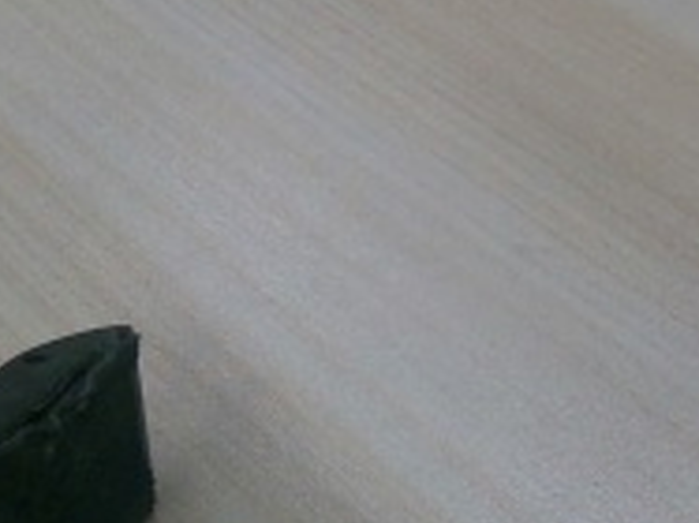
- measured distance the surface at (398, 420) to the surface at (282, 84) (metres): 0.060
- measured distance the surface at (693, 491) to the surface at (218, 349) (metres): 0.064
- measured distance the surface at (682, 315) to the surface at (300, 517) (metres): 0.057
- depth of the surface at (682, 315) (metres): 0.107
